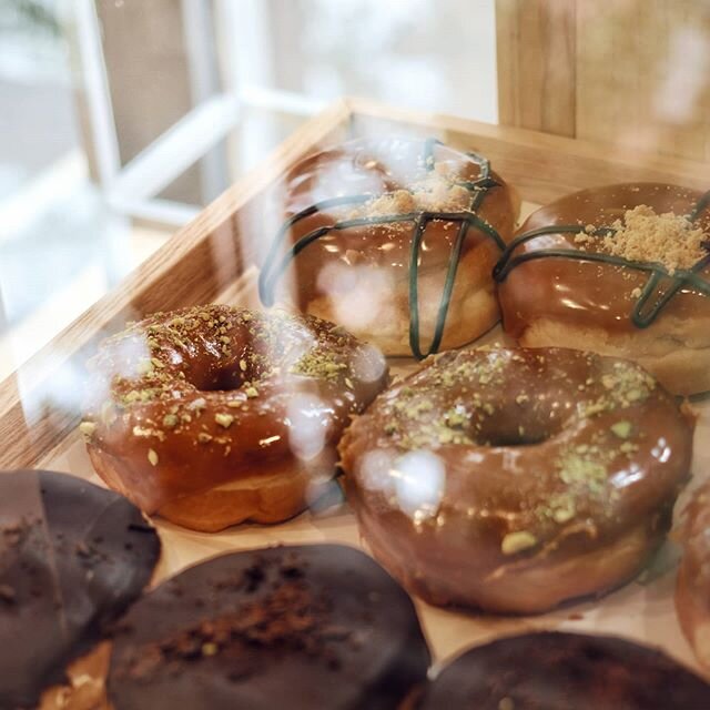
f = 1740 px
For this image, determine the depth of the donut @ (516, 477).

0.467 metres

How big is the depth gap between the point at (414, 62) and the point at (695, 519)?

0.097 metres

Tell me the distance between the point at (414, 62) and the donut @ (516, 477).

0.160 metres

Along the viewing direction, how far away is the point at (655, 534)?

0.472 metres

